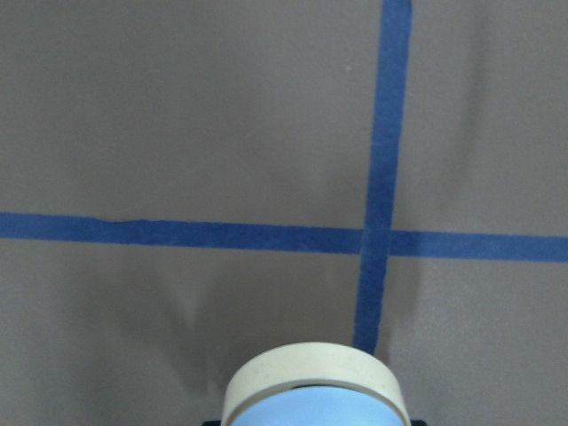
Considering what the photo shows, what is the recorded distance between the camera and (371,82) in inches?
5.28

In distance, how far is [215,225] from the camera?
5.83 inches

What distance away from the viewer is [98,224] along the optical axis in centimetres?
15.0

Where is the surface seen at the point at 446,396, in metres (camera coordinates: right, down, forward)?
(0.065, 0.073, 0.164)

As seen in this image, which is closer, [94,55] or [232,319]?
[94,55]

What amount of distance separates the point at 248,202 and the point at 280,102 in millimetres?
36

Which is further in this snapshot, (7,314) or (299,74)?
(7,314)

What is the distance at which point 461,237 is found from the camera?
14.7 cm

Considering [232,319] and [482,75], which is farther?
[232,319]

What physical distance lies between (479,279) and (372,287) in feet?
0.128

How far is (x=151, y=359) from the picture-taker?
163 mm

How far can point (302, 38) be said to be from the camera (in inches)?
5.16

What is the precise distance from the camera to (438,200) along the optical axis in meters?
0.144

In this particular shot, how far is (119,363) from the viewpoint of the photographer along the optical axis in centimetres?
16.4

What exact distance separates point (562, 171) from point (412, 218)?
52mm

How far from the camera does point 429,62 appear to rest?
0.132m

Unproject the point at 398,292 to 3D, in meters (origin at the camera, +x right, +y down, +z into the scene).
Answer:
(0.042, 0.029, 0.153)

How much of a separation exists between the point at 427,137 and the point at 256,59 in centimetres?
6.2

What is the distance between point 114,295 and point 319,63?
0.369ft

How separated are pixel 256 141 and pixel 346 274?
5.8 cm

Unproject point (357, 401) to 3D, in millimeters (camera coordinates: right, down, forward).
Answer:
(20, 52, 114)
